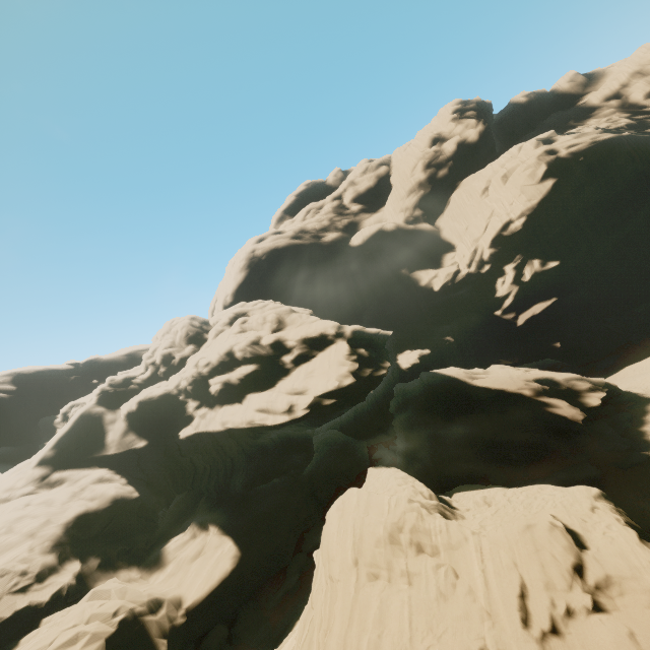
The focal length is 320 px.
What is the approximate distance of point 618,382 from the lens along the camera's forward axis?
137ft

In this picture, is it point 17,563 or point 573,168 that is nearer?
point 17,563

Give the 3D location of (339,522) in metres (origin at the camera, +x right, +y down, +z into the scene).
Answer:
(0.73, 9.84, 16.19)

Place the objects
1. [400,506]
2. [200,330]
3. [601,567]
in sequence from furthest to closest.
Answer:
[200,330] → [400,506] → [601,567]

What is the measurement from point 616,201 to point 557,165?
11.3 meters

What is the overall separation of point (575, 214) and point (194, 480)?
230ft

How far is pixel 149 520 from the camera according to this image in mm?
29156

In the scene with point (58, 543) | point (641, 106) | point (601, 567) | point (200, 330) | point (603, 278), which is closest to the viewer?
point (601, 567)

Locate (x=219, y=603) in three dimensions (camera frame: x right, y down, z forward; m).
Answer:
(-7.25, 19.22, 22.41)

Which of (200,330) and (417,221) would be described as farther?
(417,221)

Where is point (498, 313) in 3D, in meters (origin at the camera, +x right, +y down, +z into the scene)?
(31.59, -2.13, 59.28)

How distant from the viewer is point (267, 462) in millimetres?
30219

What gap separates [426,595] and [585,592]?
16.5ft

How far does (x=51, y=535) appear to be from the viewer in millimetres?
23312

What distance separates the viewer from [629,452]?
24.5 m

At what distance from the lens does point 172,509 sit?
30.0 meters

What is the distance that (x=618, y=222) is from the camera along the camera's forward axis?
5384 centimetres

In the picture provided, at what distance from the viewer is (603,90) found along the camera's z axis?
72.9 metres

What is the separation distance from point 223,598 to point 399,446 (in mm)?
20153

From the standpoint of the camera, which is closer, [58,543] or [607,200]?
[58,543]

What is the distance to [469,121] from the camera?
260ft

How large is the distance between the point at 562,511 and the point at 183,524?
91.7 ft

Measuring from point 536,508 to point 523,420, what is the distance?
13845 millimetres
